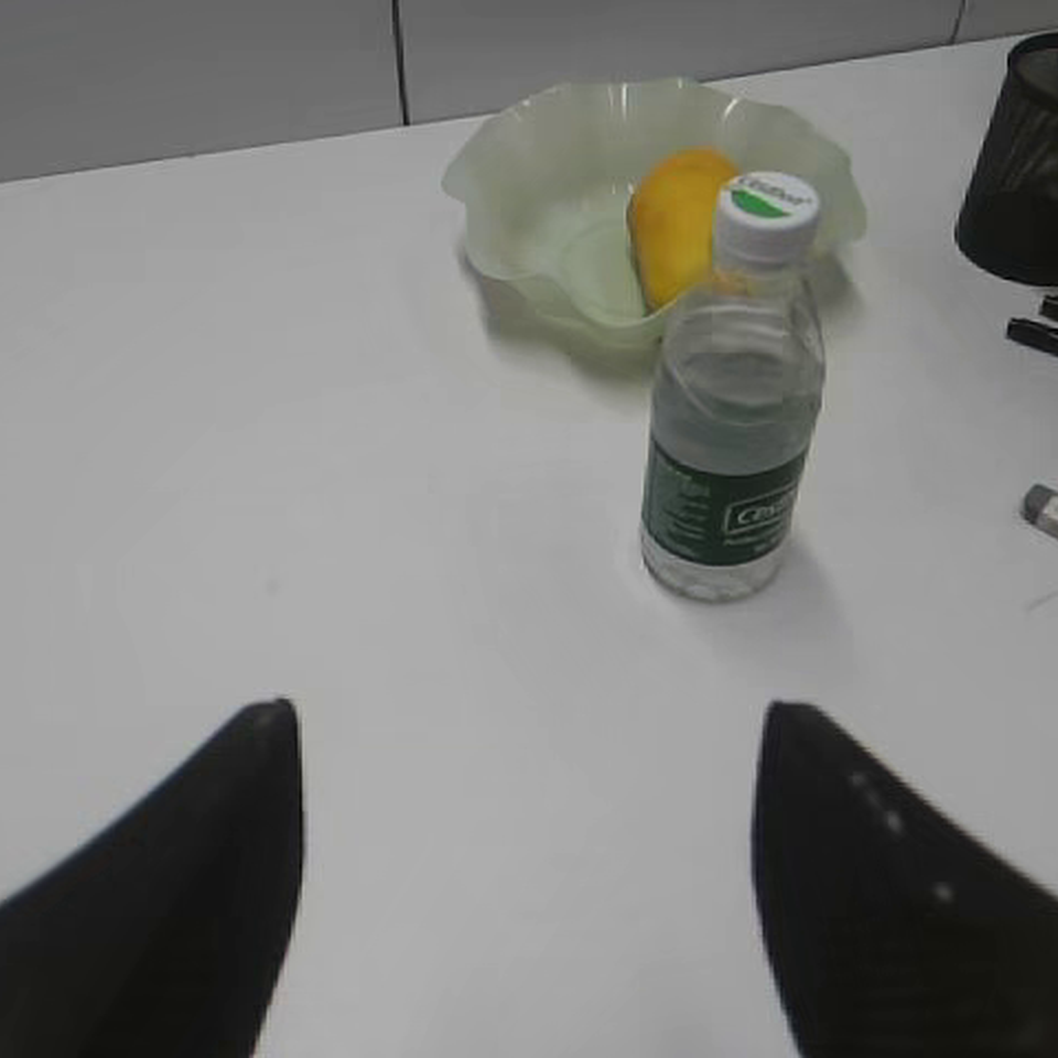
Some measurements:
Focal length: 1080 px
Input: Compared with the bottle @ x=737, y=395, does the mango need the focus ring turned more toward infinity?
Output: yes
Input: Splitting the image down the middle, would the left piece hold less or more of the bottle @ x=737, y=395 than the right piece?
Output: less
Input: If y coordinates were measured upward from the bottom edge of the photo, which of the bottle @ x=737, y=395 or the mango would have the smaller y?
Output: the bottle
